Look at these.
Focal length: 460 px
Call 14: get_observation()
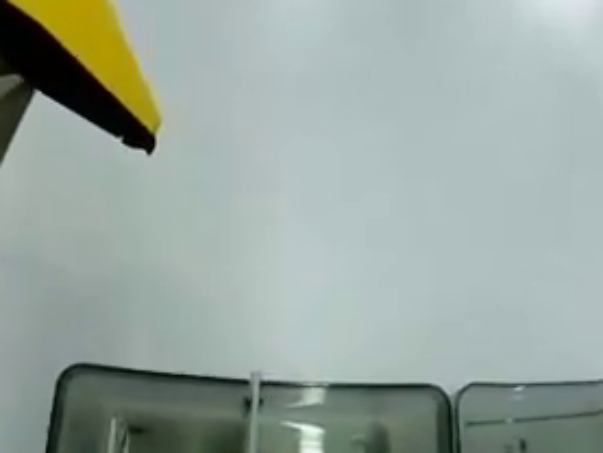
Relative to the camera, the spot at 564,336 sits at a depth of 19.7 cm.
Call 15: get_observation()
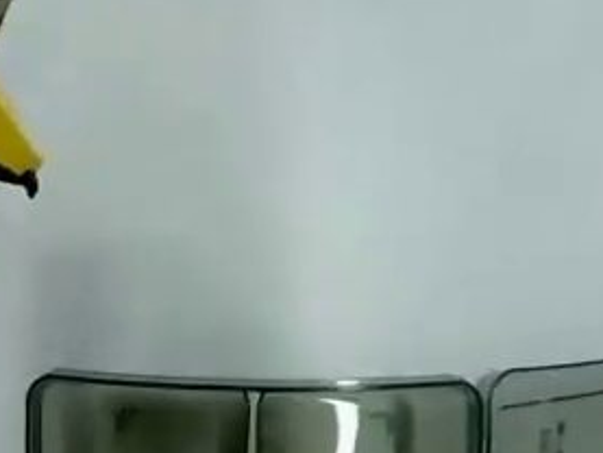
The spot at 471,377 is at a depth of 14.9 cm.
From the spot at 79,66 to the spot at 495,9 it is 21.2 cm.
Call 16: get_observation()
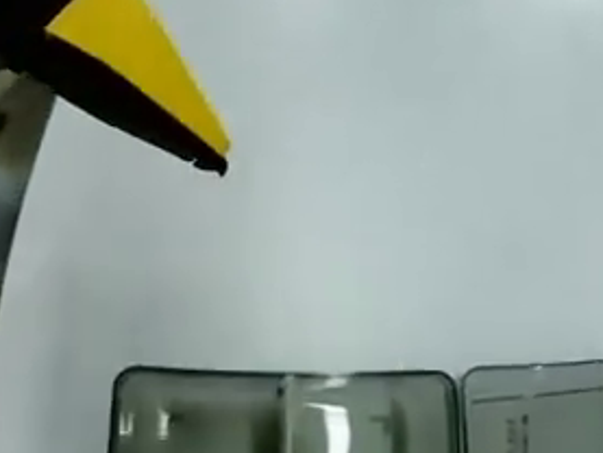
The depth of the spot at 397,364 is 19.2 cm.
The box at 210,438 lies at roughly 16.8 cm from the camera.
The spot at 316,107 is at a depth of 26.2 cm.
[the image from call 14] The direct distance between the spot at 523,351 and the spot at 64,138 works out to 25.3 cm.
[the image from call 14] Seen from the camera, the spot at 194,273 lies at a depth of 18.7 cm.
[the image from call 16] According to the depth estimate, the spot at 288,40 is 29.3 cm from the camera.
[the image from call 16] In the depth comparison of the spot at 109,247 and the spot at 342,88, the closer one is the spot at 109,247.
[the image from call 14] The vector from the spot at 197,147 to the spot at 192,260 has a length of 6.6 cm.
